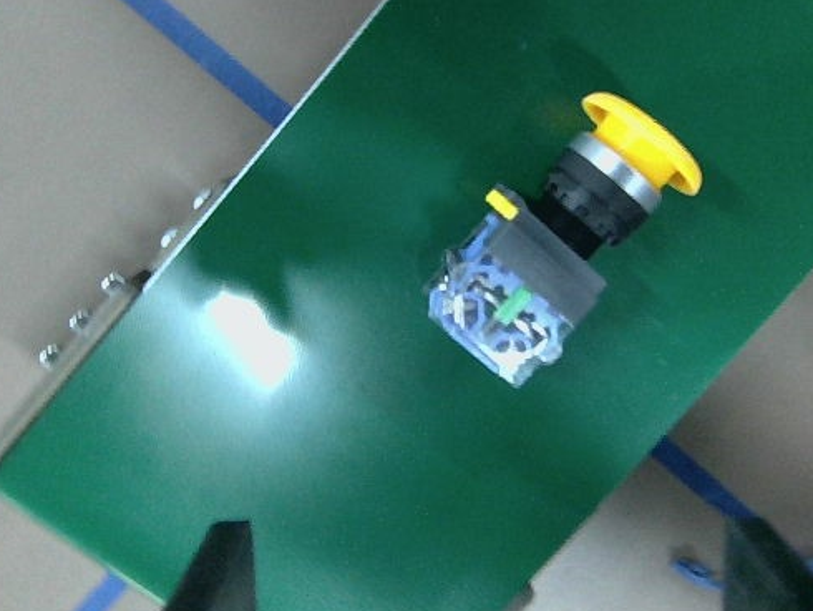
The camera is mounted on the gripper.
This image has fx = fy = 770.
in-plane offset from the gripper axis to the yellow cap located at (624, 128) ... 0.039 m right, 0.086 m up
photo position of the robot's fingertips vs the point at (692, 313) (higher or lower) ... lower
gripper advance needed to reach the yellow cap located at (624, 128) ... 0.055 m
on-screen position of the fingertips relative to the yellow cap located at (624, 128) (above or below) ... below
